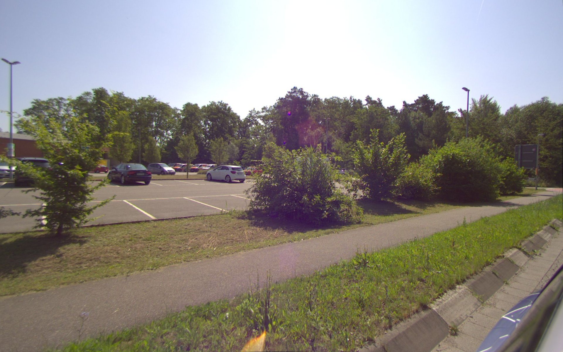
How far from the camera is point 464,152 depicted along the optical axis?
17.9 metres

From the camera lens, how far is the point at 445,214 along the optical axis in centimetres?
1155

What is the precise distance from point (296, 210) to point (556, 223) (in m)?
7.43

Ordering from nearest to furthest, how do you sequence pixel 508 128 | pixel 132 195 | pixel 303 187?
pixel 303 187
pixel 132 195
pixel 508 128

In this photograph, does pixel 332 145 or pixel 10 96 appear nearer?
pixel 10 96

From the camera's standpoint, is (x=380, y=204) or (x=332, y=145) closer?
(x=380, y=204)

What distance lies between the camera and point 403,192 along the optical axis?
1664 cm

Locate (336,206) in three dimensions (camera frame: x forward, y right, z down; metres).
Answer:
(10.21, 2.06, 1.12)

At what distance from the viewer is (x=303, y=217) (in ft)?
33.0

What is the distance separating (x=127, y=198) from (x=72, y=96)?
854 centimetres

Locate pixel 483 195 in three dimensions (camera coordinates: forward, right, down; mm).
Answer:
(18224, 12894, 1359)

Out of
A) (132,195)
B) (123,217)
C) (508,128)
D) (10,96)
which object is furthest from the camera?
(508,128)

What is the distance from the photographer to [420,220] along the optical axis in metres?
9.95

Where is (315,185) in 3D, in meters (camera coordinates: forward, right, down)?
(10.48, 1.37, 0.44)

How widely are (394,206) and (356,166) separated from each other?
8.57 feet

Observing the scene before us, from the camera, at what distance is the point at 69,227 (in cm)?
680

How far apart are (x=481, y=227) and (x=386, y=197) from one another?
735 centimetres

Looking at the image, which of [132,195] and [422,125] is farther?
[422,125]

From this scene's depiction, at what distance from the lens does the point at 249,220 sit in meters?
9.18

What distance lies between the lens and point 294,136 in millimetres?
68803

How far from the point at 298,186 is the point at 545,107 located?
5964 cm

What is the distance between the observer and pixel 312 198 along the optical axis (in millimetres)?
9821

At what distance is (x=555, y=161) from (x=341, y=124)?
4189 cm
